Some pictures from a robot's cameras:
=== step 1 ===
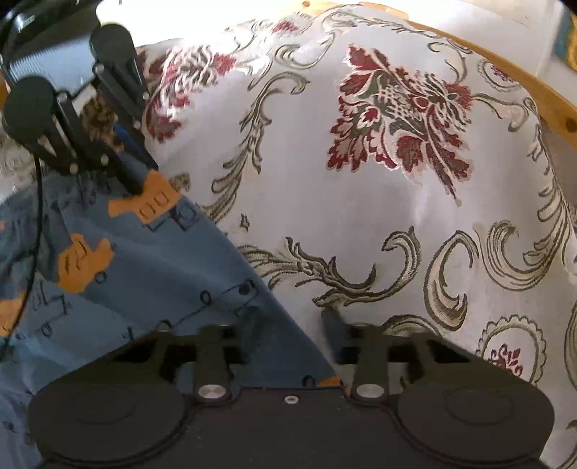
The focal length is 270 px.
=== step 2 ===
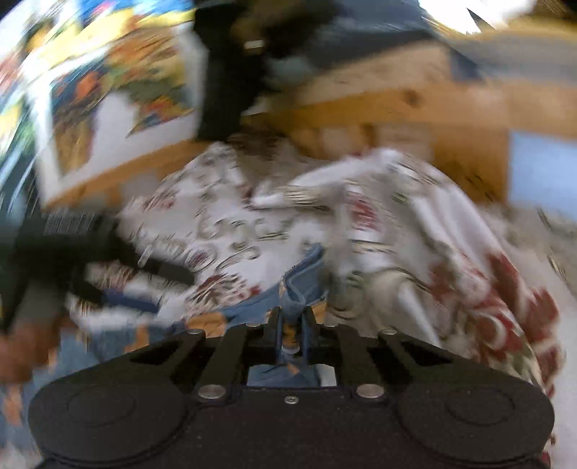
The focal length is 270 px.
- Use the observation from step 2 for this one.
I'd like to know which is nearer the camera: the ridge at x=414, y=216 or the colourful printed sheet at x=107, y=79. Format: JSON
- {"estimate": "ridge"}
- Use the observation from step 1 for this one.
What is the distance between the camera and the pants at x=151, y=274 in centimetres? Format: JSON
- {"estimate_cm": 15.8}
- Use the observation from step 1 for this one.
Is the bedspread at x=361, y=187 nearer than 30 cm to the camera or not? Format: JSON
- {"estimate": true}
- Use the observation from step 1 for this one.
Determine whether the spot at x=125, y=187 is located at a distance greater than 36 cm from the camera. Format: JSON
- {"estimate": false}
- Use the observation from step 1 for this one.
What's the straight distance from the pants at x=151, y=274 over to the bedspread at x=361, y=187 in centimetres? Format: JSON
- {"estimate_cm": 14.5}
